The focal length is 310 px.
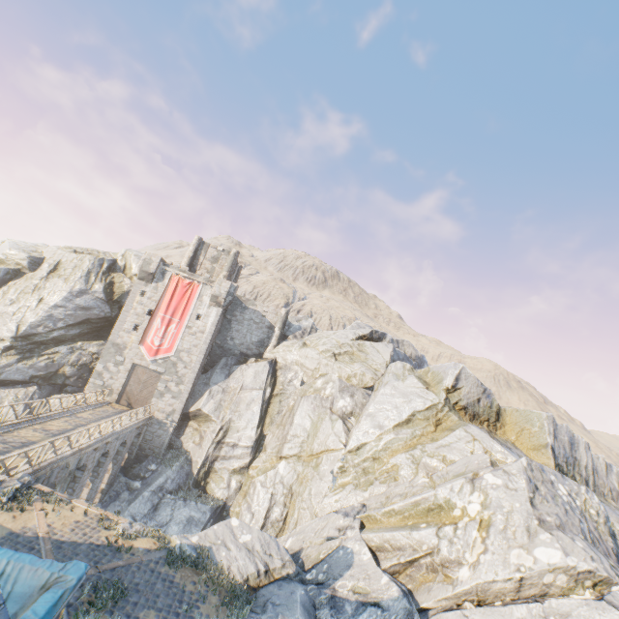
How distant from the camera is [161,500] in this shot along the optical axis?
24.4m

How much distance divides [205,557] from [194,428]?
63.2ft

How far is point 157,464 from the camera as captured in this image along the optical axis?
27688 millimetres

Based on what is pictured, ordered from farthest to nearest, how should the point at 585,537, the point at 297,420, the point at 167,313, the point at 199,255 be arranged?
1. the point at 199,255
2. the point at 167,313
3. the point at 297,420
4. the point at 585,537

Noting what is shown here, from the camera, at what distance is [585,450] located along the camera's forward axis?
74.6 ft

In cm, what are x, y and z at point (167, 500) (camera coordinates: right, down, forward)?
(-1117, 1505, 2439)

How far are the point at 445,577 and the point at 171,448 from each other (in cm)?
2549

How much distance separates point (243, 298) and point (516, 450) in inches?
1110

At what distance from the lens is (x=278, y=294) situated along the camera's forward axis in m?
75.1

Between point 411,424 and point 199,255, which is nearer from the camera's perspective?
point 411,424

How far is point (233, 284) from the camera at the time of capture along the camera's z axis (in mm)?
32750

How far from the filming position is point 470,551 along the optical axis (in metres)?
11.3

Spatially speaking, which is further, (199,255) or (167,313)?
(199,255)

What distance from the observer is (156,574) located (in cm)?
1070

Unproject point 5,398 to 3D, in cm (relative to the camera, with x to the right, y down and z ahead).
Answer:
(-2683, 789, 2730)

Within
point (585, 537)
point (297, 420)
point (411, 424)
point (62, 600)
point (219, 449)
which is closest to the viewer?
point (62, 600)

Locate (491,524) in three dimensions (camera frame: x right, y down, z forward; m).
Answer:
(6.97, 8.22, 11.83)

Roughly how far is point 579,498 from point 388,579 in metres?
11.4

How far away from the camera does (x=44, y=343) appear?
2941cm

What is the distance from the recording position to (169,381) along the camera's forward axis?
3022 centimetres

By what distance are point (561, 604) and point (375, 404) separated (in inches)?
560

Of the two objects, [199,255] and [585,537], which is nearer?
[585,537]

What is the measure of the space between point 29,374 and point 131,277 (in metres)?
12.8
